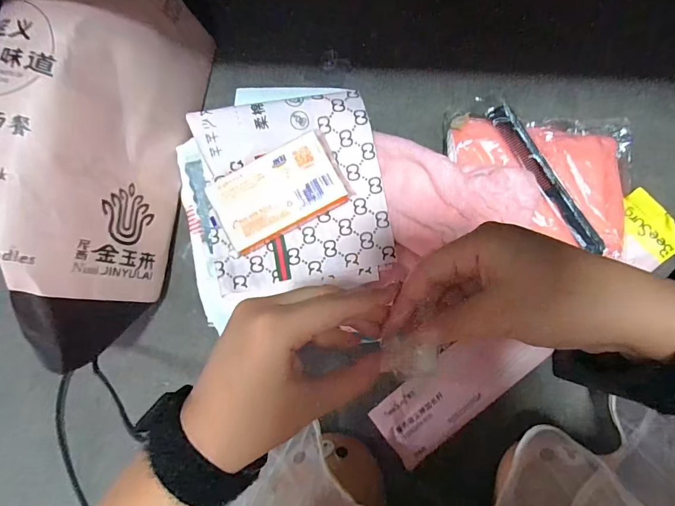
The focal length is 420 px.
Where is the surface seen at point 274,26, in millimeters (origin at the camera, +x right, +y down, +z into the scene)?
(-70, -260, 485)

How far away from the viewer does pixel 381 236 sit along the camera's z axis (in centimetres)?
38.7

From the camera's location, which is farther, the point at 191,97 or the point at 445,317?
the point at 191,97

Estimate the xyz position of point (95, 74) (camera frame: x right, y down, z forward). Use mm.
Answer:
(-215, -160, 395)

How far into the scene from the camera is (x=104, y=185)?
42.1cm

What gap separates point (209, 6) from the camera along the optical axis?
1.570 ft

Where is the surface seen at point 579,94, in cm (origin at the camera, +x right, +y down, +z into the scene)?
(26.9, -17.6, 44.1)

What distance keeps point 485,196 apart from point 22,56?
1.333 ft

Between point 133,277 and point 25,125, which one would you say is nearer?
point 25,125

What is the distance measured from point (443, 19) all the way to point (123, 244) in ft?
1.37

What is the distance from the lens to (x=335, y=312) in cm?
21.7

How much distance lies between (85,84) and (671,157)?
577mm

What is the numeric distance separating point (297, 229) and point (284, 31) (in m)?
0.25

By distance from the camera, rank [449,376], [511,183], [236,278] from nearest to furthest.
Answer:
1. [511,183]
2. [236,278]
3. [449,376]

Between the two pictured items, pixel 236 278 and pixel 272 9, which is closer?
pixel 236 278

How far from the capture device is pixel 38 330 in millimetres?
396

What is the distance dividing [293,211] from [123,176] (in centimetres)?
19.0

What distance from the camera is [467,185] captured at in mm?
351

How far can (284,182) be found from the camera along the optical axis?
1.232ft

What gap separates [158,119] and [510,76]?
1.281 ft

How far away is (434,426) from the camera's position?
1.425 feet

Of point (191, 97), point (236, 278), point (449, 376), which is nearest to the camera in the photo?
point (236, 278)

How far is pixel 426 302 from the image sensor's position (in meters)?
0.23
